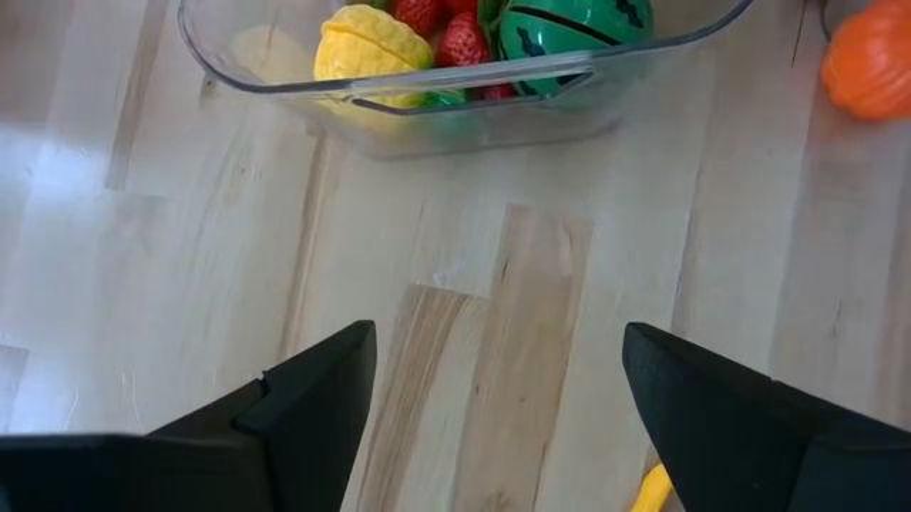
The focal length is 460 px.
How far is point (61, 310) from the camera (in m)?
0.25
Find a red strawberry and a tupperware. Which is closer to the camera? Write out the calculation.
Red strawberry: pixel (463, 50), depth: about 20.2 cm
Tupperware: pixel (251, 37), depth: about 24.9 cm
Comparison: 20.2 < 24.9
Closer to the camera: red strawberry
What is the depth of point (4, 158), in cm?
25.9
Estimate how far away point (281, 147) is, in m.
0.24
